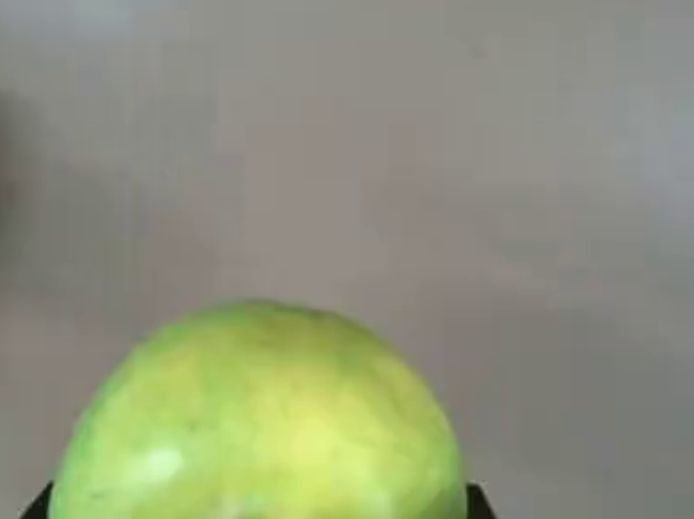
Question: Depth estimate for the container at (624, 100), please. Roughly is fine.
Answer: The camera can't see the container from here.

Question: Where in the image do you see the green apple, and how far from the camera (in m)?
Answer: (258, 498), 0.11 m

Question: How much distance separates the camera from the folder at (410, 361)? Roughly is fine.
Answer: I can't spot any folder.

